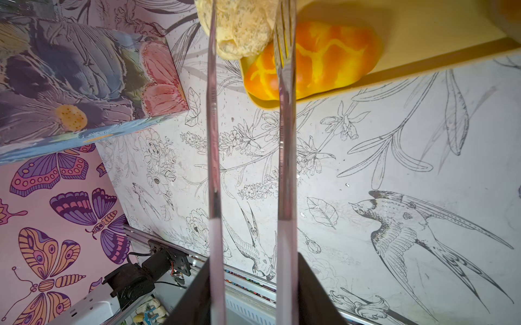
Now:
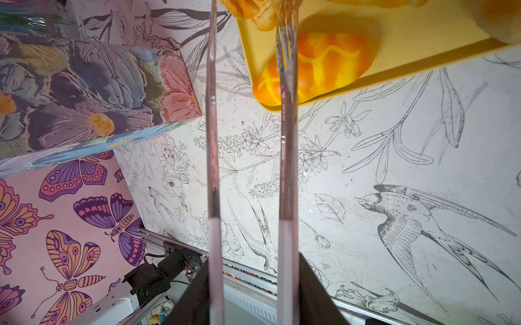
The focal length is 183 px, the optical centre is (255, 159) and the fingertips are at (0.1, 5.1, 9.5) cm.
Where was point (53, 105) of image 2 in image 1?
[9, 93]
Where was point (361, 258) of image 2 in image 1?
[352, 264]
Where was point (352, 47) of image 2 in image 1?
[356, 43]
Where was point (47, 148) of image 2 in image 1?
[3, 144]
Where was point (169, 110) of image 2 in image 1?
[152, 103]
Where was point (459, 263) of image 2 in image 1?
[452, 274]
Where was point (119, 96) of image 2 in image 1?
[93, 86]
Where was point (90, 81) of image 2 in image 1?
[57, 68]
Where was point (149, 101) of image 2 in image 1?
[129, 93]
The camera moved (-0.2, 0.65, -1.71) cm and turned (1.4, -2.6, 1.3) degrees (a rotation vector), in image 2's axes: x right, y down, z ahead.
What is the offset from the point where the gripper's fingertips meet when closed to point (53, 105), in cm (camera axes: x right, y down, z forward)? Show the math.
Match in image 1: (9, 93)
Lens distortion: small
With the camera's turn undone = (9, 93) rotated by (-1.4, 2.6, -1.3) degrees = (31, 107)
Parallax in x = 31 - 53 = -22 px
Pixels from centre = 31 - 255 = -224 px
Depth = (focal length * move right - pixels from centre * move ahead) / parallax = (183 * (-0.2) - (-224) * (-1.71)) / (-22) = (-36.6 - 383.04) / (-22) = -419.64 / (-22) = 19.1 cm
Right of the camera: about -21.2 cm
Down from the camera: about -5.3 cm
Offset = (right, down, depth) - fingertips = (-21.2, -5.3, 19.1) - (0.1, 5.1, 9.5) = (-21.3, -10.4, 9.6) cm
Between the fingers? no
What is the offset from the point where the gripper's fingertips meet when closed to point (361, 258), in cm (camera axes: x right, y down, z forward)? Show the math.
Match in image 1: (352, 264)
Lens distortion: small
With the camera's turn undone = (352, 264) rotated by (-1.4, 2.6, -1.3) degrees = (367, 270)
Parallax in y = 270 - 258 = 12 px
Pixels from centre = 270 - 159 = 111 px
Depth = (focal length * move down - pixels from centre * move ahead) / parallax = (183 * 0.65 - 111 * (-1.71)) / 12 = (118.95 - (-189.81)) / 12 = 308.76 / 12 = 25.7 cm
Right of the camera: about 14.8 cm
Down from the camera: about 13.0 cm
Offset = (right, down, depth) - fingertips = (14.8, 13.0, 25.7) - (0.1, 5.1, 9.5) = (14.7, 7.9, 16.2) cm
Between the fingers? no
